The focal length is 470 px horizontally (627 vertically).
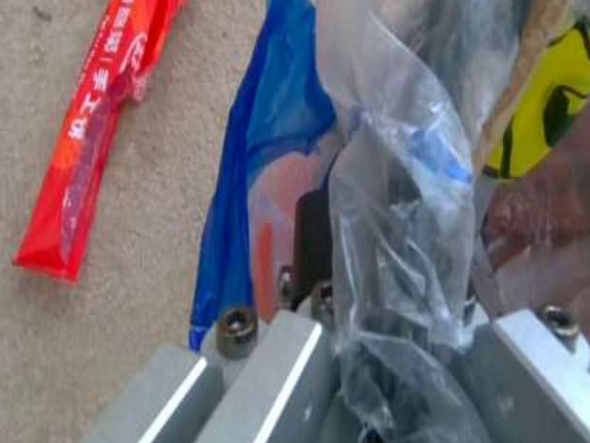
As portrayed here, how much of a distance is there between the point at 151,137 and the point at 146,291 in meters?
0.093

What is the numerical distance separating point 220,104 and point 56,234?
0.508 ft

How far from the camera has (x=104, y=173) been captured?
14.41 inches

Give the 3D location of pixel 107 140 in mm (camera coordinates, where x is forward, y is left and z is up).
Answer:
(357, 141, 46)

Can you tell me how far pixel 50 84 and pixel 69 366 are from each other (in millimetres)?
156

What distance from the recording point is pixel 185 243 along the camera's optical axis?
0.391 m

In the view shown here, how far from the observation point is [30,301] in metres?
0.337

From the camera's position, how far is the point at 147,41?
349 mm

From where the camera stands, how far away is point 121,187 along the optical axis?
0.371 m

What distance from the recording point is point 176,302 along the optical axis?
0.383 metres

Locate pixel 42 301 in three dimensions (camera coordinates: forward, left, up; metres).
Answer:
(0.341, 0.178, -0.042)

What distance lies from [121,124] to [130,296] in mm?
101

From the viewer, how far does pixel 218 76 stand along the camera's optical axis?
415mm

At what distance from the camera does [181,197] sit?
1.286 ft

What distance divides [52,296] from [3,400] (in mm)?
57

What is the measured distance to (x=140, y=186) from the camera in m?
0.378

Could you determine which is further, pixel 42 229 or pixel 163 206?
pixel 163 206

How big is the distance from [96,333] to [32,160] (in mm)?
105

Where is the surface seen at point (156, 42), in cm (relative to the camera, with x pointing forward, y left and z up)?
(34.7, 10.3, 10.0)

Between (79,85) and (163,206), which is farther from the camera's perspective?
(163,206)
